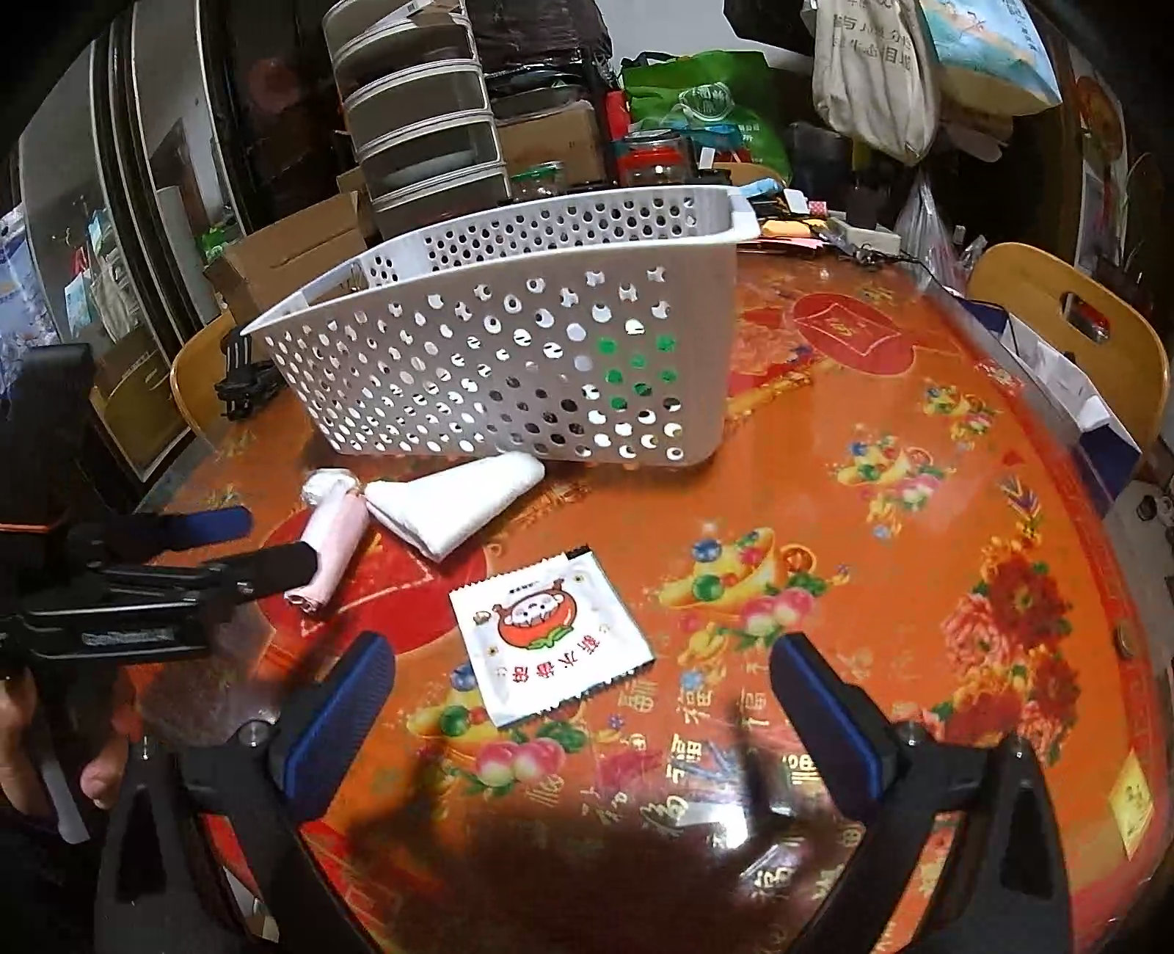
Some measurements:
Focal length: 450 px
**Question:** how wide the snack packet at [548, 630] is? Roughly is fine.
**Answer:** Close to 65 mm.

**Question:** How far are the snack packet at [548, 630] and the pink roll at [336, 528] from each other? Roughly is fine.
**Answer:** My estimate is 129 mm.

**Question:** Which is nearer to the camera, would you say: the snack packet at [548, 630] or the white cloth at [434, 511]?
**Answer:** The snack packet is nearer the lens.

